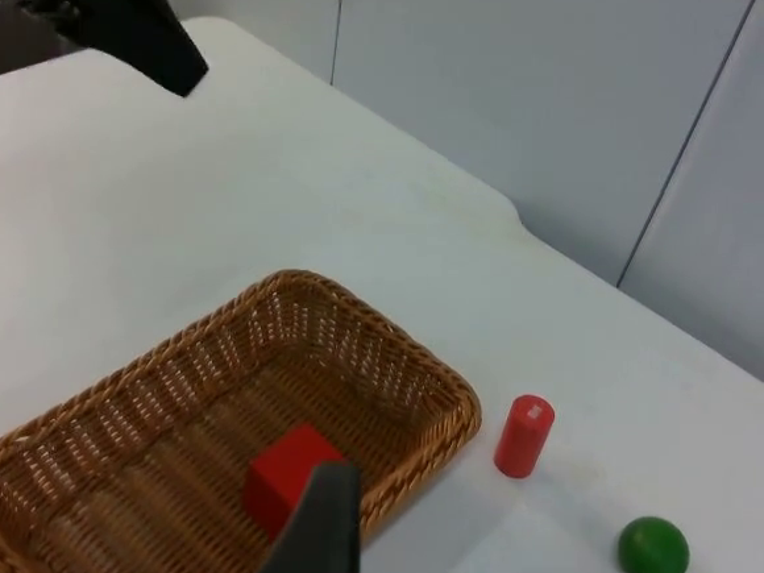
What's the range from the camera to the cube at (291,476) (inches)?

The camera is 19.0in from the cube at (291,476).

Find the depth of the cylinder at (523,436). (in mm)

Roughly 550mm from the viewpoint.

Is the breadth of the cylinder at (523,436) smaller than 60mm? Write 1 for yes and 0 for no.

1

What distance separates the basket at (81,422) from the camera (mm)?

It's 506mm away.

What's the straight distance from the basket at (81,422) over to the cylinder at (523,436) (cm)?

About 29.1cm, straight-line.

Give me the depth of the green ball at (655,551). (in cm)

The camera is 51.2cm from the green ball at (655,551).

